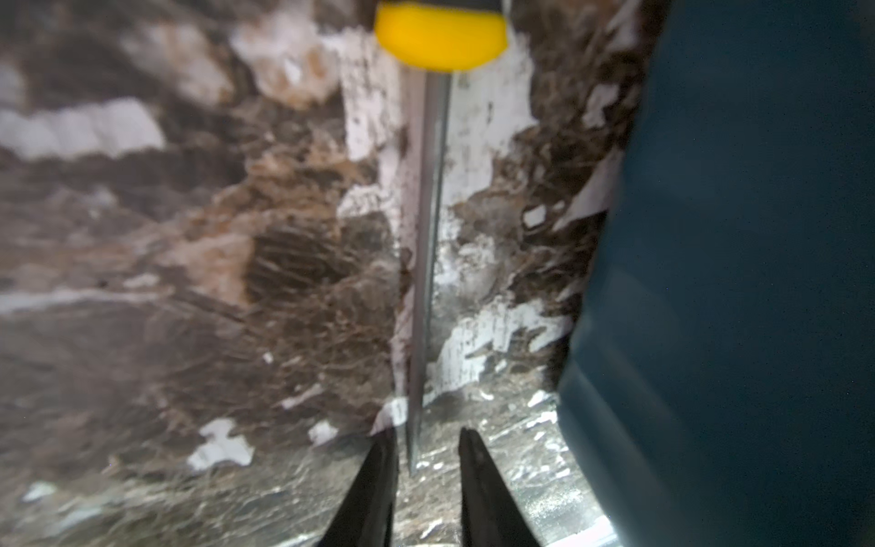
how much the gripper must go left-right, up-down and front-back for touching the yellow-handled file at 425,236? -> left by 1 millimetre, up by 66 millimetres, back by 5 millimetres
